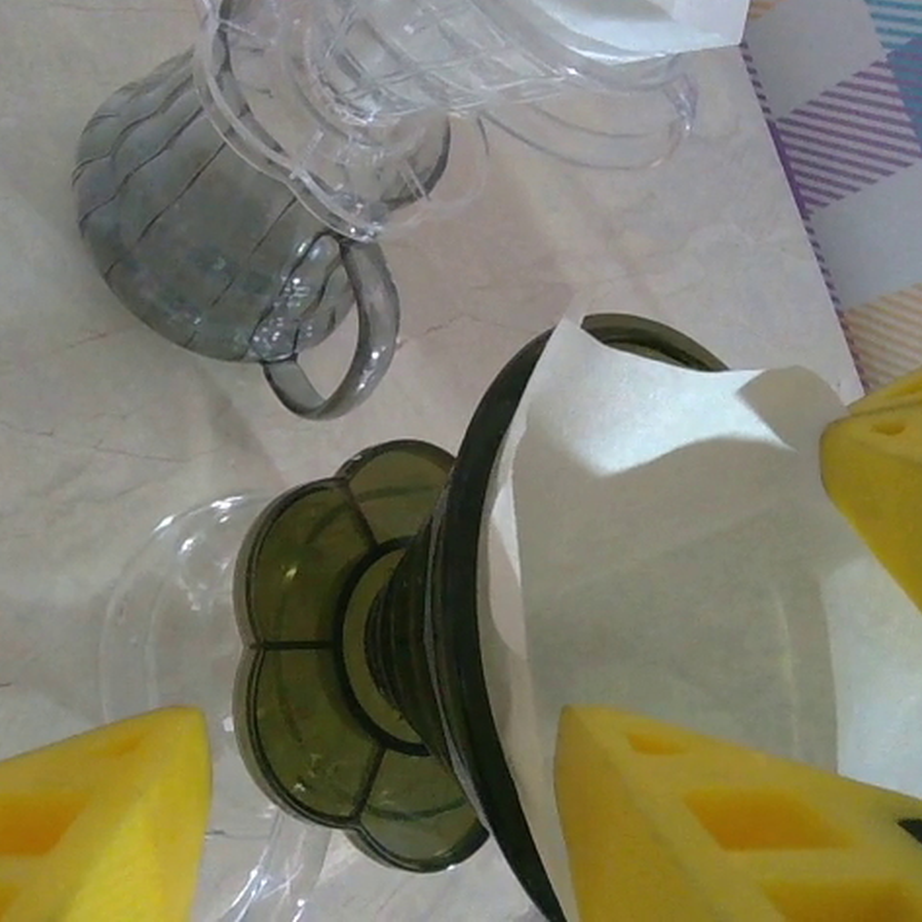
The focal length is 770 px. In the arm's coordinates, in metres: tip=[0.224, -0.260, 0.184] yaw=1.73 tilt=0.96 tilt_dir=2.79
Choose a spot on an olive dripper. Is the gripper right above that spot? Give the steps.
Olive dripper: at (330, 689)
Going straight down, the gripper lands at: (47, 736)
Offset right in the picture ≈ 0.033 m
Offset up in the picture ≈ 0.010 m
Picture right, in the arm's axes = (cos(yaw), sin(yaw)) = (cos(1.73), sin(1.73)) = (-0.159, 0.987)
Picture up, in the arm's axes = (-sin(yaw), cos(yaw)) = (-0.987, -0.159)
Move = offset right × picture right + offset up × picture up = 0.033 × (-0.159, 0.987) + 0.010 × (-0.987, -0.159) = (-0.015, 0.031) m
New position = tip + move = (0.224, -0.260) + (-0.015, 0.031) = (0.209, -0.229) m
Distance to move = √((-0.015)² + 0.031²) = 0.034 m
Lined up (within 0.02 m)? 0.034 ≥ 0.02, so no
